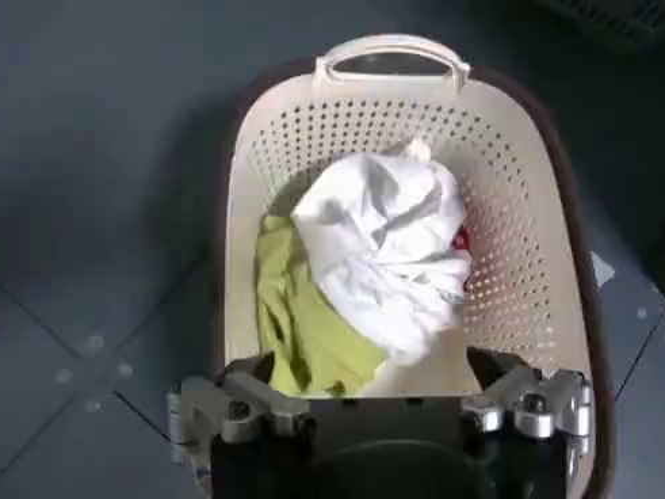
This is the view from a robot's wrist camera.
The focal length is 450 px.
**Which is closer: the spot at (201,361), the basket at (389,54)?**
The basket at (389,54).

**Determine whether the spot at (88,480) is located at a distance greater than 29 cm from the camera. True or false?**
True.

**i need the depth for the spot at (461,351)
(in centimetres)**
51.0 cm.

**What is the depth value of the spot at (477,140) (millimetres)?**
452 mm.

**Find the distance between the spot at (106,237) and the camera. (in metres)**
0.562 m.

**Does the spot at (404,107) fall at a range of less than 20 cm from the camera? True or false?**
False.

